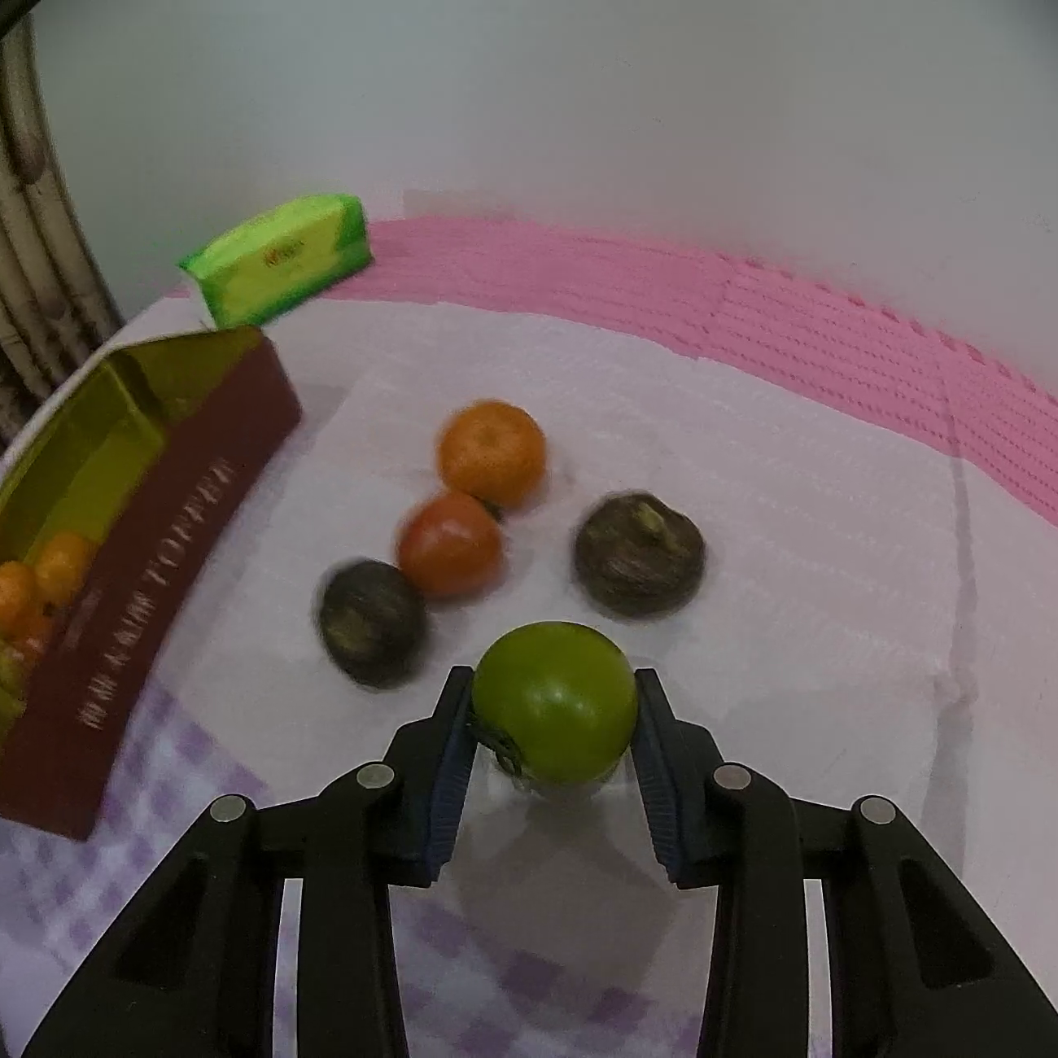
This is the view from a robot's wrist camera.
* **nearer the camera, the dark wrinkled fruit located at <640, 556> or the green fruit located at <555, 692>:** The green fruit.
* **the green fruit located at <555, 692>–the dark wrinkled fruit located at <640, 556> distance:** 2 inches.
